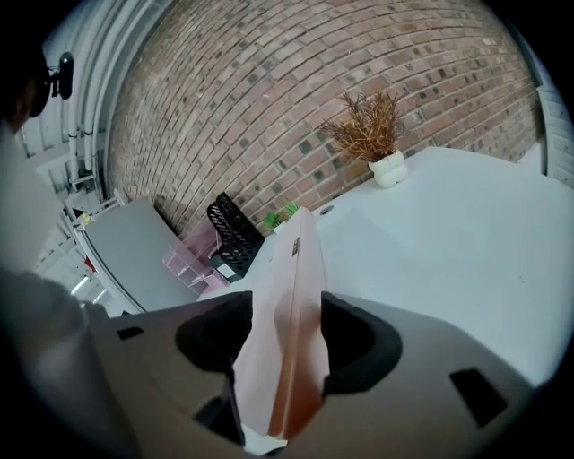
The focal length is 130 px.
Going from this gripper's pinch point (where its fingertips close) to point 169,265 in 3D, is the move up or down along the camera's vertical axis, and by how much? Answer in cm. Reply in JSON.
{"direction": "down", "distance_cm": 14.6}

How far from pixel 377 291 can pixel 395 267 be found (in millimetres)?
45

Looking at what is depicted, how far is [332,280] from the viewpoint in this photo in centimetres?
21.7

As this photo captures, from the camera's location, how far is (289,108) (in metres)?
0.395

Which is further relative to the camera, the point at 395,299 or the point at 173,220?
the point at 173,220

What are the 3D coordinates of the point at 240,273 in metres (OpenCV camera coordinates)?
(-0.163, 0.171, 0.463)

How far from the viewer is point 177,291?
64.2cm

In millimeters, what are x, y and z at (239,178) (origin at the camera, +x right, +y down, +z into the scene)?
(-208, -217, 576)

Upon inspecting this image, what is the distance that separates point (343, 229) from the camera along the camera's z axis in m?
0.314

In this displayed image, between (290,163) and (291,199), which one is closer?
(290,163)

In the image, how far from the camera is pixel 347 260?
23.1cm

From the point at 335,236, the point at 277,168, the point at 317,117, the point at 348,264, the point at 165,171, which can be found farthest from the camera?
the point at 165,171

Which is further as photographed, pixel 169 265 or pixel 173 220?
pixel 173 220

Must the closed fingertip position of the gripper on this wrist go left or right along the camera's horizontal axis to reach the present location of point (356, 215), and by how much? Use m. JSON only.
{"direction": "right", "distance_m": 0.188}

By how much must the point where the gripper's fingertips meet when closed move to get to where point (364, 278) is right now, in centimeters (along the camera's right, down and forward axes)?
(12.5, 2.4, 7.2)

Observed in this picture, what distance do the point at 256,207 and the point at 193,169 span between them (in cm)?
40.5

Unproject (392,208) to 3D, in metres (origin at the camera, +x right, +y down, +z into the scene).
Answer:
(0.232, -0.040, 0.249)

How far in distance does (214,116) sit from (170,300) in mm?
988

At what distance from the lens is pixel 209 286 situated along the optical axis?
24.63 inches

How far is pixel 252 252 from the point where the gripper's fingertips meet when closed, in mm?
480

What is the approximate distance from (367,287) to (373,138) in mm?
292

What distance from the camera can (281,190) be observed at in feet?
1.856

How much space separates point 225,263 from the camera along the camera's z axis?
0.438 m

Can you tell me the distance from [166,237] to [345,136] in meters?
1.095

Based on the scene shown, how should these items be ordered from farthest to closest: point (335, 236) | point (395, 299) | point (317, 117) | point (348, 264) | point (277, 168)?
point (277, 168) → point (317, 117) → point (335, 236) → point (348, 264) → point (395, 299)

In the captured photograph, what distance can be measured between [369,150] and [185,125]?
79.3 centimetres

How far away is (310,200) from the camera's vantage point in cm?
56.0
